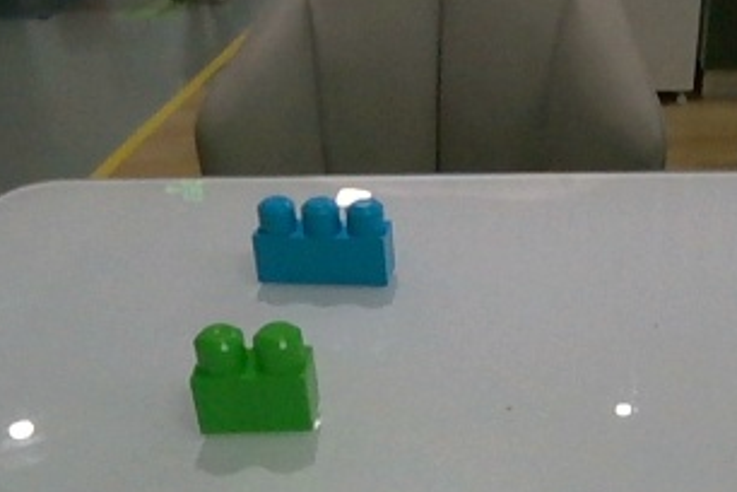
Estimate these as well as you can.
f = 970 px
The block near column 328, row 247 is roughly 6.1 cm across.
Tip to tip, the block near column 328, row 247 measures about 9.7 cm.
